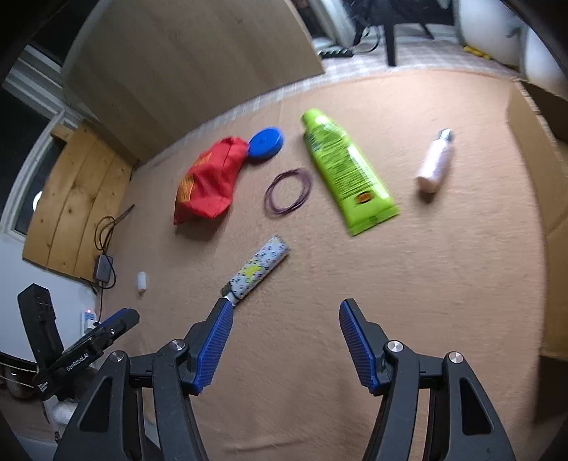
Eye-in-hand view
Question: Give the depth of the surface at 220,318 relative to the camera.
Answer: That's 9.7 centimeters.

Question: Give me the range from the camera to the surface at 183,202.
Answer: I'd estimate 24.1 centimeters.

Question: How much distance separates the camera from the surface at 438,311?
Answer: Looks like 12.7 centimeters.

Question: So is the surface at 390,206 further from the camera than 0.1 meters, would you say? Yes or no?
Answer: yes

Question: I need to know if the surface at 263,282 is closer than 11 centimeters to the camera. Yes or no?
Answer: no

